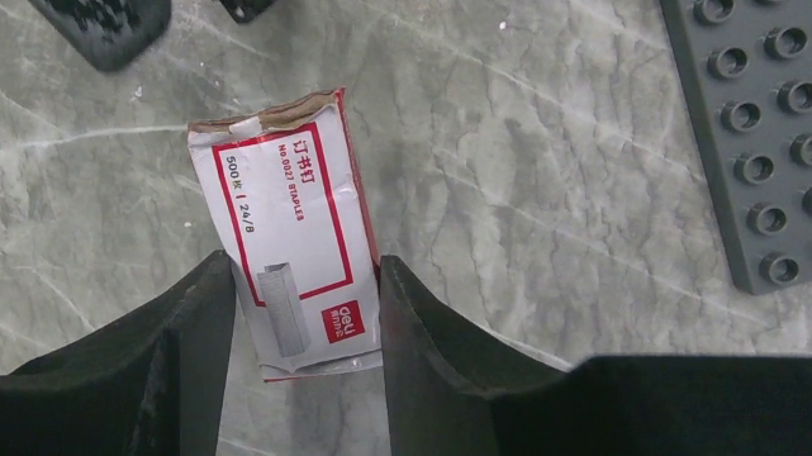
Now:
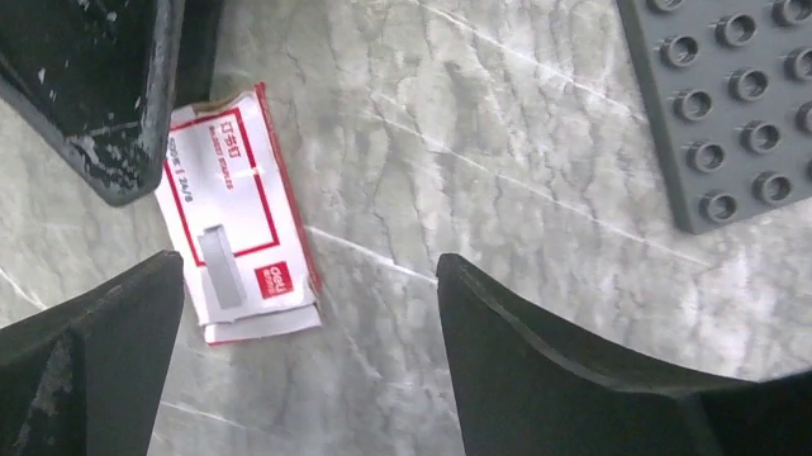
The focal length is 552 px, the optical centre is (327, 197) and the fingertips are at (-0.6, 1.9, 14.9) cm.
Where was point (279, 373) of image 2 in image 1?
[333, 414]
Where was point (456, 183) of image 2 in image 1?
[513, 235]
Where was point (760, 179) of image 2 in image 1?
out of view
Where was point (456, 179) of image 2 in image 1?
[513, 232]
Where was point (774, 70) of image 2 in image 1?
out of view
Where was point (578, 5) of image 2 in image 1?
[638, 68]
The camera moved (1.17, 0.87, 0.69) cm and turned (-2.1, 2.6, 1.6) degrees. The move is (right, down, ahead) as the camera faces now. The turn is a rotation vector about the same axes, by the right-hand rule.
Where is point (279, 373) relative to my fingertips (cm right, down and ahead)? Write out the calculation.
Match in image 1: (333, 414)
Lens distortion: small
Corrected for the turn = (333, 414) rotated by (2.1, -2.6, -1.6) degrees = (314, 391)
Shift in x = 314 - 279 = 35 px
Pixels from centre = 314 - 327 = -13 px
Depth = (focal length * move right - pixels from centre * move ahead) / shift = (552 * 1.17 - (-13) * 0.69) / 35 = (645.84 - (-8.97)) / 35 = 654.81 / 35 = 18.7 cm
Right of the camera = (x - centre x) * depth / focal length = (279 - 327) * 18.7 / 552 = -1.6 cm
Down from the camera = (y - centre y) * depth / focal length = (373 - 197) * 18.7 / 552 = 6.0 cm
Offset = (right, down, depth) - fingertips = (-1.6, 6.0, 18.7) - (-0.6, 1.9, 14.9) = (-1.0, 4.1, 3.8) cm
Between the fingers? no
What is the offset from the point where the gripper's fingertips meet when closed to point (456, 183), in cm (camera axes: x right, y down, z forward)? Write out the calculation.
Match in image 1: (513, 235)
Lens distortion: small
Corrected for the turn = (513, 235) rotated by (2.1, -2.6, -1.6) degrees = (486, 210)
Shift in x = 486 - 456 = 30 px
Pixels from centre = 486 - 327 = 159 px
Depth = (focal length * move right - pixels from centre * move ahead) / shift = (552 * 1.17 - 159 * 0.69) / 30 = (645.84 - 109.71) / 30 = 536.13 / 30 = 17.9 cm
Right of the camera = (x - centre x) * depth / focal length = (456 - 327) * 17.9 / 552 = 4.2 cm
Down from the camera = (y - centre y) * depth / focal length = (183 - 197) * 17.9 / 552 = -0.5 cm
Offset = (right, down, depth) - fingertips = (4.2, -0.5, 17.9) - (-0.6, 1.9, 14.9) = (4.8, -2.4, 3.0) cm
Between the fingers? no
